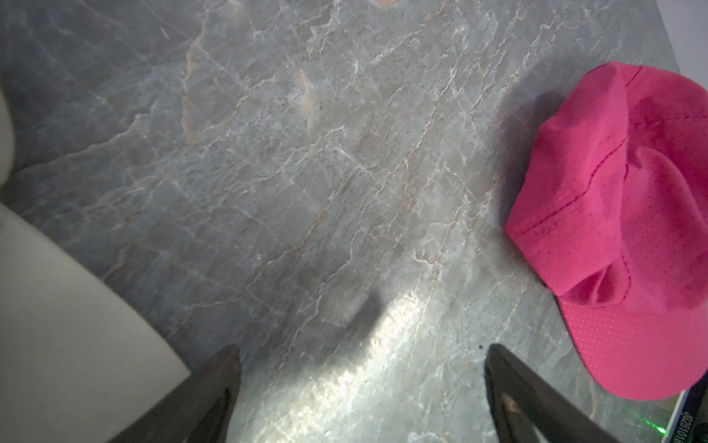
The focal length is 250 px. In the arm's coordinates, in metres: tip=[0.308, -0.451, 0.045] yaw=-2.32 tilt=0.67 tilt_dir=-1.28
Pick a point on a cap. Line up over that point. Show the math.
Cap: pixel (608, 228)
Where the gripper would land: (337, 337)
Offset right in the picture ≈ 0.133 m
Offset up in the picture ≈ 0.048 m
Picture right, in the arm's axes = (cos(yaw), sin(yaw)) = (cos(-2.32), sin(-2.32)) = (-0.681, -0.732)
Picture up, in the arm's axes = (-sin(yaw), cos(yaw)) = (0.732, -0.681)
Move = offset right × picture right + offset up × picture up = 0.133 × (-0.681, -0.732) + 0.048 × (0.732, -0.681) = (-0.055, -0.130) m
Target = tip + move = (0.308, -0.451) + (-0.055, -0.130) = (0.253, -0.581) m
Distance to move = √((-0.055)² + (-0.130)²) = 0.141 m
Lined up before moving (within 0.02 m)? 0.141 ≥ 0.02, so no
